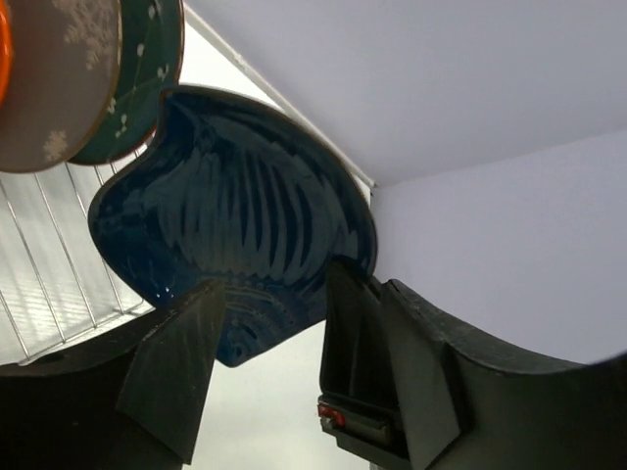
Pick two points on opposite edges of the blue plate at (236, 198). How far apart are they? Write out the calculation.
Actual span ≈ 13.1 cm
Opposite edges: (147, 149), (325, 297)
Apparent span = √((325 − 147)² + (297 − 149)²) = 231 px
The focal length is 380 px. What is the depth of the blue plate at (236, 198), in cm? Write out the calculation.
Distance from the camera = focal length × actual span ÷ apparent span = 380 × 13.1 ÷ 231 = 21.5 cm
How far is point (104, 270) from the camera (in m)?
0.404
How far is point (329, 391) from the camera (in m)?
0.227
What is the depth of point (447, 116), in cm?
78.9
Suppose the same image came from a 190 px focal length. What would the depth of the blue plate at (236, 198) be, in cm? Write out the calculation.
Distance from the camera = focal length × actual span ÷ apparent span = 190 × 13.1 ÷ 231 = 10.8 cm
